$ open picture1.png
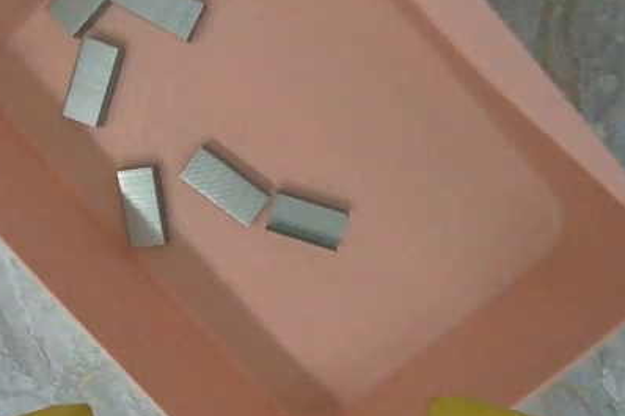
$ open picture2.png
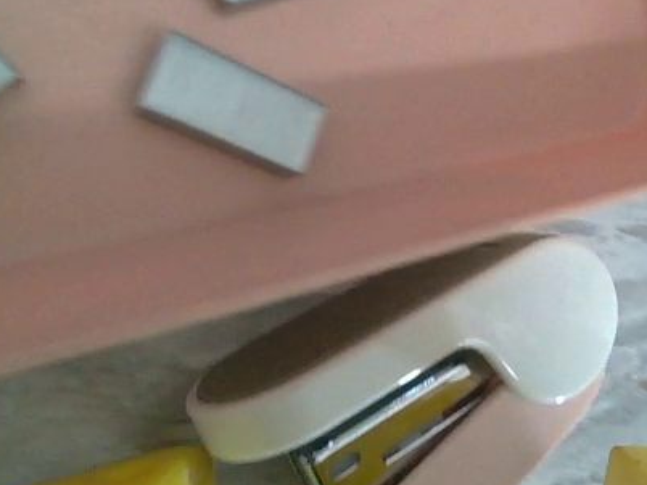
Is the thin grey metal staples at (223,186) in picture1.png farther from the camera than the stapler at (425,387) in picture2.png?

yep

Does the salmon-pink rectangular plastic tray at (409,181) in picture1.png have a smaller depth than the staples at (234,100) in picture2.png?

nope

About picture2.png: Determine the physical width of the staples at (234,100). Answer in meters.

around 0.012 m

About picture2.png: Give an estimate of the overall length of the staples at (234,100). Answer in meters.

around 0.026 m

